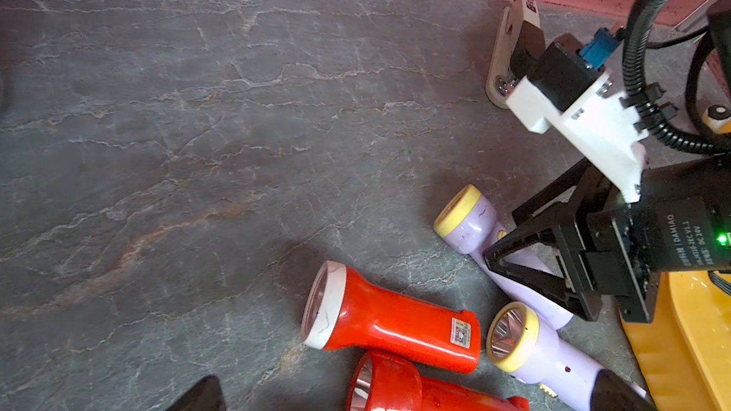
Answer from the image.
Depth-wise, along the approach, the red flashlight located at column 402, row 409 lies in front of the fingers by 6.7 centimetres.
